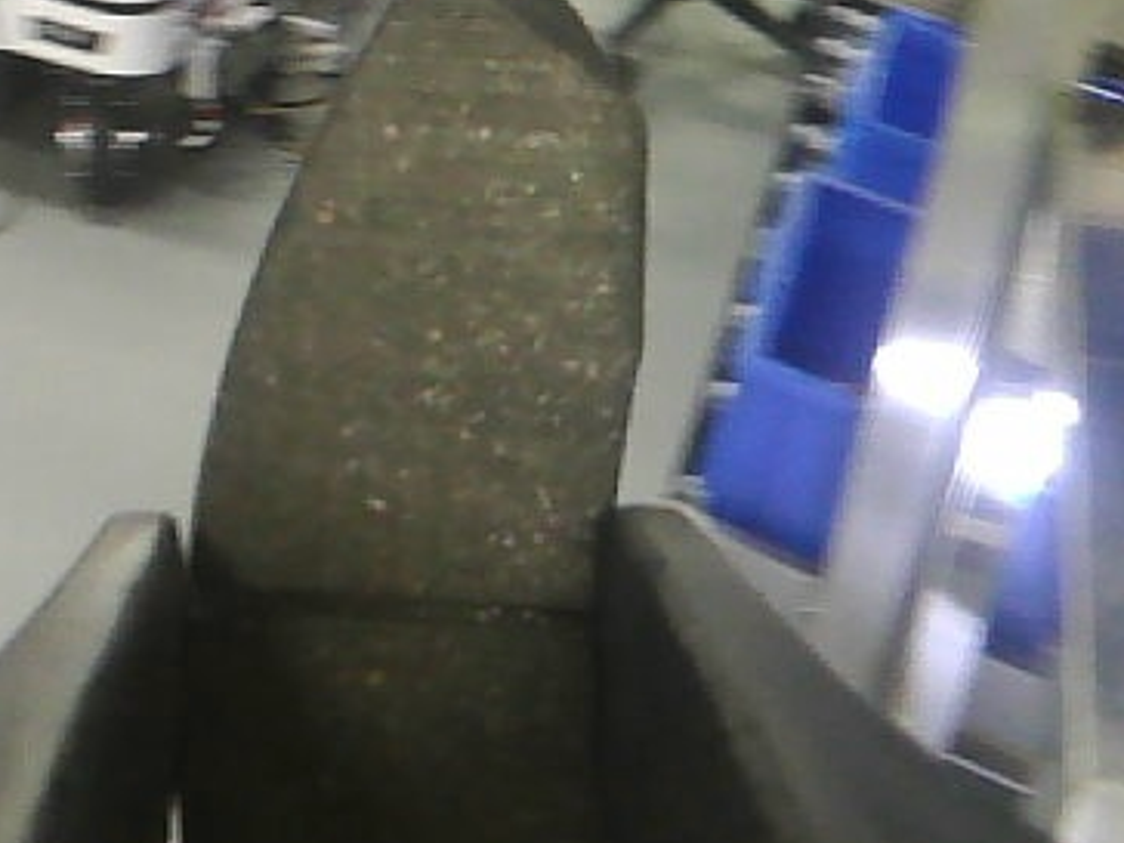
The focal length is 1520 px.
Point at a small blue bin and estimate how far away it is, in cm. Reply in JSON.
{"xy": [782, 436], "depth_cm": 111.7}
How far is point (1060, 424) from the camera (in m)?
0.58
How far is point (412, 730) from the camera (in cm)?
11.0
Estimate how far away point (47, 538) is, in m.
1.65
